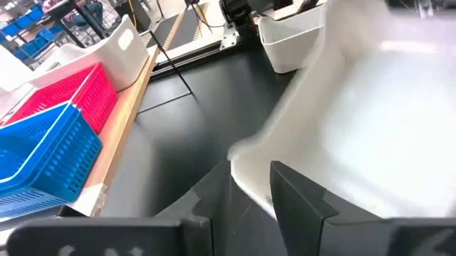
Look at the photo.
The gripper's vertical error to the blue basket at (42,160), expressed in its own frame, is 2.2 inches down.
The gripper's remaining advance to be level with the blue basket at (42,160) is 4.5 inches.
